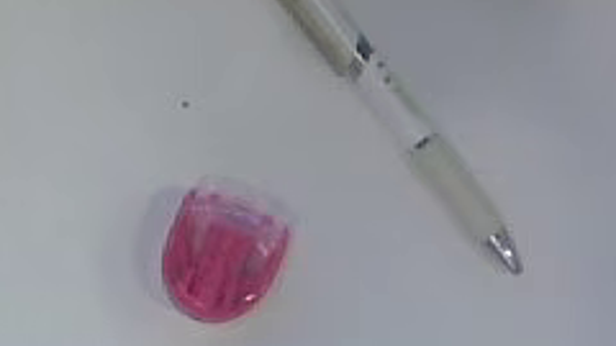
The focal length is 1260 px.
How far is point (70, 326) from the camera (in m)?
0.40
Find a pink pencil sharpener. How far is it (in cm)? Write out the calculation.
Location: (224, 252)
Edges: (169, 228), (273, 279)
Apparent size = sqrt((273 - 169)^2 + (279 - 228)^2) = 116 px
Real size ≈ 3.7 cm
Distance = focal length * real size / apparent size = 1260 * 3.7 / 116 = 40.2 cm
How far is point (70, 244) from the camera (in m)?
0.41
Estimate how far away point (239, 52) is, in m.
0.42
